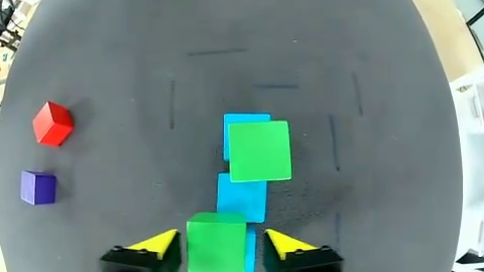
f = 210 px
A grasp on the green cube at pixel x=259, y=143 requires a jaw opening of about 2.9cm.
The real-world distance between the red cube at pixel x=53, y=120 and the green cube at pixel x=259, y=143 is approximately 18.1cm.
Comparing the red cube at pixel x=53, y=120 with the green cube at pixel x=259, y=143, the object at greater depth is the red cube.
